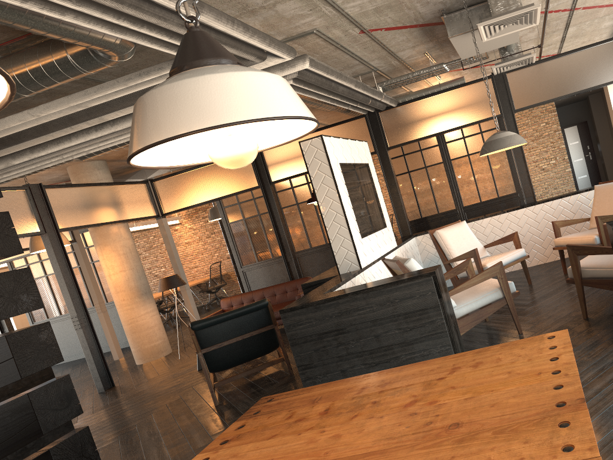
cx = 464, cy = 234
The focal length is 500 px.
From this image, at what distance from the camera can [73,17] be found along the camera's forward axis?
262 centimetres

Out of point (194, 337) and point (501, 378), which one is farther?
point (194, 337)

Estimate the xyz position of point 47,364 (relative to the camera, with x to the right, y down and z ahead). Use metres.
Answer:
(-2.75, 0.86, 3.29)

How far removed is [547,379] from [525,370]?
11 cm

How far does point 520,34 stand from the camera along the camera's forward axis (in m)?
6.90

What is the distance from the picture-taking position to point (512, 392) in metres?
1.32

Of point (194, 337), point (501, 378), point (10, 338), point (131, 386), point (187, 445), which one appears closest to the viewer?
point (501, 378)

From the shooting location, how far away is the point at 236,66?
3.07 ft

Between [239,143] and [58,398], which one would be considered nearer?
[239,143]

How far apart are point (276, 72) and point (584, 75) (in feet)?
14.3

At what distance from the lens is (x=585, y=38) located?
832 cm

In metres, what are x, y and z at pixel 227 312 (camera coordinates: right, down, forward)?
(-2.19, 0.72, 4.61)

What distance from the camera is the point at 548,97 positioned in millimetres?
7180

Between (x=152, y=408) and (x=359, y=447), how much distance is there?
4874 millimetres

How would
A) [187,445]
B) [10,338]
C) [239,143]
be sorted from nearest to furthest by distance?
1. [239,143]
2. [10,338]
3. [187,445]

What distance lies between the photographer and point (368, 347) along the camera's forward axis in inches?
139

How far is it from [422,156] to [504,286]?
192 inches

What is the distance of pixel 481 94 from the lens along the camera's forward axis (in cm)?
728

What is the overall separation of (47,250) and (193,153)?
22.5ft

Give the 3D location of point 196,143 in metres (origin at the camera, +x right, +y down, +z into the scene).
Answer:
(-0.60, -0.20, 1.11)

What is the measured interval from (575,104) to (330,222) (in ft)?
36.4

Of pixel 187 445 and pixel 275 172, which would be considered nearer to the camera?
pixel 187 445

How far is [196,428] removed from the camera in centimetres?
408
